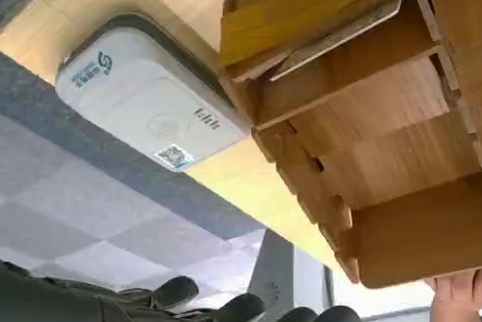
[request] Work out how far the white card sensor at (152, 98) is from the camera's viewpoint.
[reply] 294 millimetres
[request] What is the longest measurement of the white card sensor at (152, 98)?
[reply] 120 millimetres
